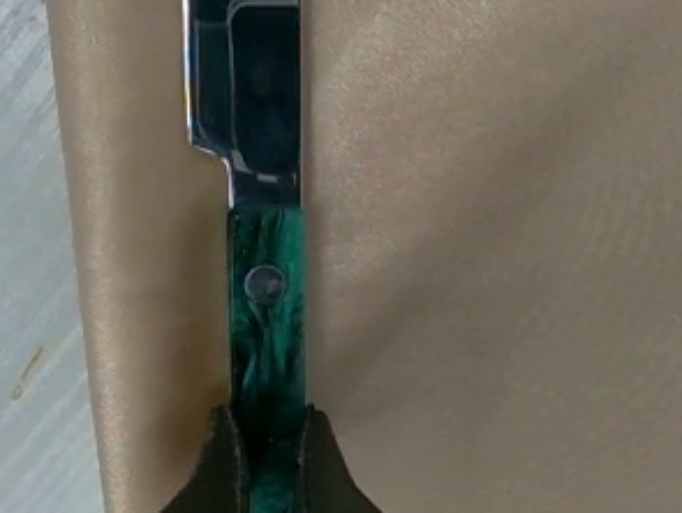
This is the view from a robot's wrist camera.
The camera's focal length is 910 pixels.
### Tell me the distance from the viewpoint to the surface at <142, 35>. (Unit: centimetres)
roughly 13.6cm

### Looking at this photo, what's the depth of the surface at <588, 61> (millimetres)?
roughly 141mm

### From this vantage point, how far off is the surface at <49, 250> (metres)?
roughly 0.145m

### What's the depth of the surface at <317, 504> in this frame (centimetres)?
roughly 10.0cm

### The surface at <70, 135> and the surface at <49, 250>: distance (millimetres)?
roughly 19mm

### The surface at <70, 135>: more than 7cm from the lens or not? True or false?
true

